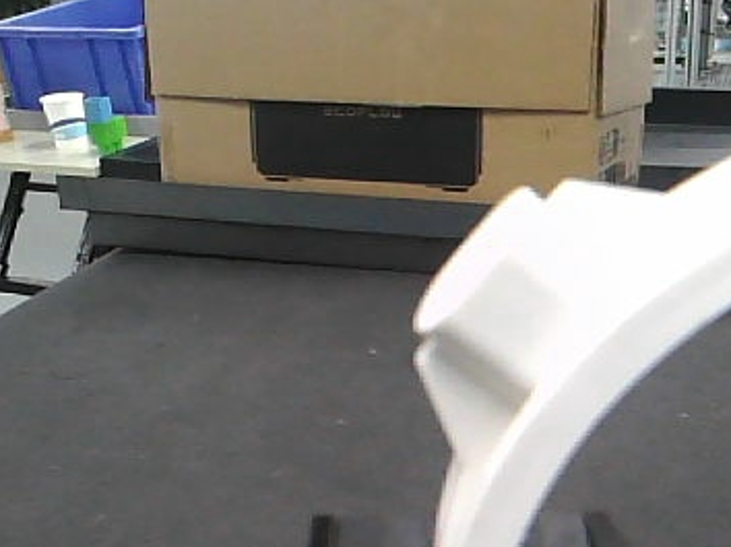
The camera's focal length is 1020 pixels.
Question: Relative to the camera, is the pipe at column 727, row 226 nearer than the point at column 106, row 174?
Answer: Yes

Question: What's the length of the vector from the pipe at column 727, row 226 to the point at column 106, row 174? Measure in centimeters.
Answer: About 153.7 centimeters

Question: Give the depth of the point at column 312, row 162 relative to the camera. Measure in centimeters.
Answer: About 101.6 centimeters

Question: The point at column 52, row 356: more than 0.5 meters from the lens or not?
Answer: Yes

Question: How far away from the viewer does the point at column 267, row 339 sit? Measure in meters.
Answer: About 0.884 meters

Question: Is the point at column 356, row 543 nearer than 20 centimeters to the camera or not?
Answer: Yes

